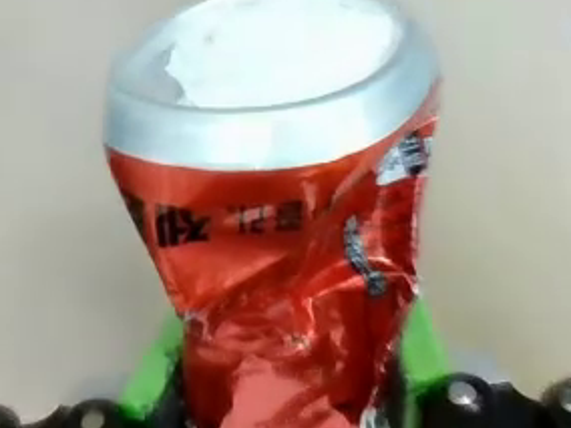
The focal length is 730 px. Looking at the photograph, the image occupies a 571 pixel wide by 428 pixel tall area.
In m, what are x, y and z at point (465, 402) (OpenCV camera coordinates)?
(0.028, 0.029, 0.106)

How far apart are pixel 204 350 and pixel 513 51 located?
0.172 m

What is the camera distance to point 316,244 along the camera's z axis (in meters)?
0.105

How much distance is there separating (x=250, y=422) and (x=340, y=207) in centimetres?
4.1

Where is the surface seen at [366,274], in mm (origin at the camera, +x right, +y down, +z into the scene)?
(13, 9, 111)

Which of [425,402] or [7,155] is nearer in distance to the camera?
[425,402]

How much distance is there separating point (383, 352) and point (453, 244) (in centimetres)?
15.8

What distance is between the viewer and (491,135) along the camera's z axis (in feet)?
0.826

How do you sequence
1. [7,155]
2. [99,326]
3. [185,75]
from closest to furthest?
1. [185,75]
2. [7,155]
3. [99,326]

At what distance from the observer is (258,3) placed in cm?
10.8

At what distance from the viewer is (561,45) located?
0.784 ft

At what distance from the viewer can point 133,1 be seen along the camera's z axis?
0.226 m

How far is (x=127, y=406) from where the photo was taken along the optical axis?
113mm

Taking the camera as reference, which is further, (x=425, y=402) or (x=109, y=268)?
(x=109, y=268)

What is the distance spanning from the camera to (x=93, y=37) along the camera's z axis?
0.230 metres

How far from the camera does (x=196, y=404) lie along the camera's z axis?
0.394 ft

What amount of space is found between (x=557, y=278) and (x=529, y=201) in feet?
0.124

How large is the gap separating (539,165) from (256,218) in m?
0.185

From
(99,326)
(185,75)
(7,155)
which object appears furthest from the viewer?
(99,326)

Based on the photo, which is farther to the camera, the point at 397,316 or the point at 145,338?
the point at 145,338

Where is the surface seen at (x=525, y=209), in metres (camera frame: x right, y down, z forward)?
(0.090, 0.000, 0.265)

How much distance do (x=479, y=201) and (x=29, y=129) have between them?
0.164 meters

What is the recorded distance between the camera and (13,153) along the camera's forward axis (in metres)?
0.247
